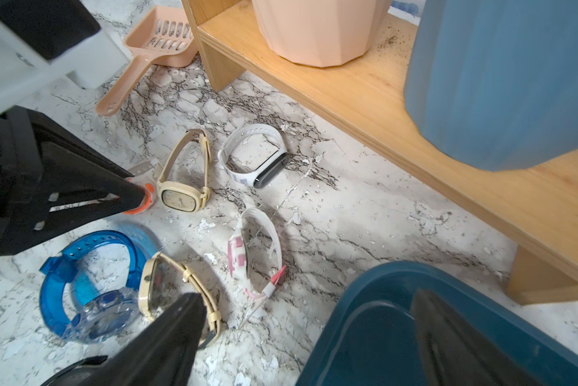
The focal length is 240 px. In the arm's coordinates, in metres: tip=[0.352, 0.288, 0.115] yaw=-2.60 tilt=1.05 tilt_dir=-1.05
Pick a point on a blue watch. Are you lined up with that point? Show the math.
Blue watch: pixel (110, 312)
Going straight down, the gripper lands at: (296, 322)
Offset right in the picture ≈ -0.123 m
Offset up in the picture ≈ 0.002 m
Picture right, in the arm's axes = (cos(yaw), sin(yaw)) = (cos(-2.60), sin(-2.60)) = (-0.857, -0.516)
Picture up, in the arm's axes = (-sin(yaw), cos(yaw)) = (0.516, -0.857)
Move = offset right × picture right + offset up × picture up = -0.123 × (-0.857, -0.516) + 0.002 × (0.516, -0.857) = (0.106, 0.062) m
Goal = tip + move = (0.352, 0.288) + (0.106, 0.062) = (0.458, 0.350) m
Distance to move = √(0.106² + 0.062²) = 0.123 m
Lined up (within 0.02 m)? 0.123 ≥ 0.02, so no
